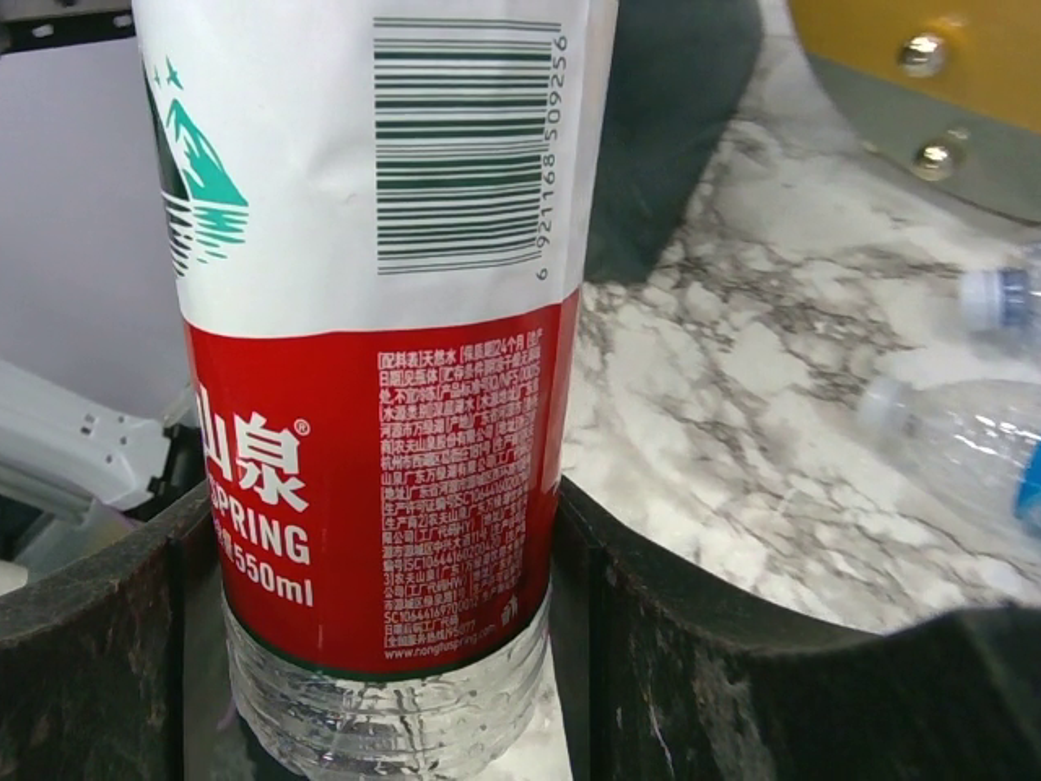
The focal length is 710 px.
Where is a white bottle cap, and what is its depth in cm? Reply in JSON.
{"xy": [980, 283], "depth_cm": 36.6}
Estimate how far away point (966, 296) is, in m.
0.369
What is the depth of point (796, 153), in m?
0.526
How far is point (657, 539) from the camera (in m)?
0.451
